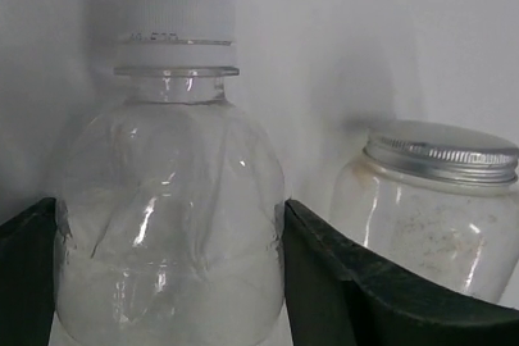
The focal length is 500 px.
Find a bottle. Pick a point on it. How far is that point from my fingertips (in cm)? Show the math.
Where the fingertips would meet: at (172, 210), depth ≈ 14.9 cm
Bottle: at (169, 251), depth ≈ 12.6 cm
Forward = object depth - fingertip depth = 12.6 - 14.9 = -2.3 cm
Right of the fingertips ≈ 0.0 cm
Down from the fingertips ≈ 0.8 cm
Distance = √(forward² + right² + down²) = √((-2.3)² + 0.0² + 0.8²) = 2.4 cm
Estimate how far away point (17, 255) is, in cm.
11.3
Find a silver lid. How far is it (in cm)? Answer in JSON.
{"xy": [437, 151], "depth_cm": 17.2}
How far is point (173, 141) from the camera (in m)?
0.125
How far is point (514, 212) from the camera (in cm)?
17.9
